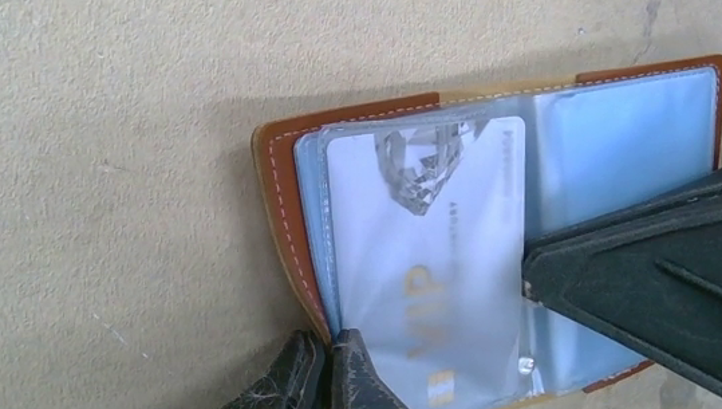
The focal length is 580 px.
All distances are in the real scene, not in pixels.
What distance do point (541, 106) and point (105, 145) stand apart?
0.110 metres

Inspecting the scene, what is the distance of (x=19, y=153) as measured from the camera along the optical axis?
120 millimetres

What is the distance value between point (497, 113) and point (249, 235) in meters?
0.071

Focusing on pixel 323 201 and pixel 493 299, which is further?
pixel 493 299

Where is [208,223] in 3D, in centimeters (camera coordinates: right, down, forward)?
(-3.7, 0.5, 13.9)

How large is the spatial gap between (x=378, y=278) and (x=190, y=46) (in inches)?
2.77

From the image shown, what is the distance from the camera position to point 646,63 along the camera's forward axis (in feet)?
0.686

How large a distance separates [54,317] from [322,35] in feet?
0.304

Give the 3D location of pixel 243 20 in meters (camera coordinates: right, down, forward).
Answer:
(-0.028, -0.044, 0.140)

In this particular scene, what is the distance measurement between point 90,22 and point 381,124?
6.7cm

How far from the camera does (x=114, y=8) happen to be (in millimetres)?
127

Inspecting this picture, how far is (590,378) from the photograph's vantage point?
0.596 ft

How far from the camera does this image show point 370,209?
5.48 inches

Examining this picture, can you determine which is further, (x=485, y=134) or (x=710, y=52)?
(x=710, y=52)

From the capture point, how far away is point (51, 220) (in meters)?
0.123

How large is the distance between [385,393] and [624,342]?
88 millimetres

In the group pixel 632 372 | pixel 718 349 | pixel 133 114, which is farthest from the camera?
pixel 632 372

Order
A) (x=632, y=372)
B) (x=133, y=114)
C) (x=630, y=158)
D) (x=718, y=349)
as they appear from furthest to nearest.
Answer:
(x=632, y=372)
(x=630, y=158)
(x=718, y=349)
(x=133, y=114)

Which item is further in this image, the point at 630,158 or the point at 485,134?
the point at 630,158

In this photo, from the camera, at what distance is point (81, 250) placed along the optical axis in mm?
127

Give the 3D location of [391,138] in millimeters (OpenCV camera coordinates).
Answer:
(7, -15, 139)

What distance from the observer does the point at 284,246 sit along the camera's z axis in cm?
13.6

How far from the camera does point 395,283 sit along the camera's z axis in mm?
146
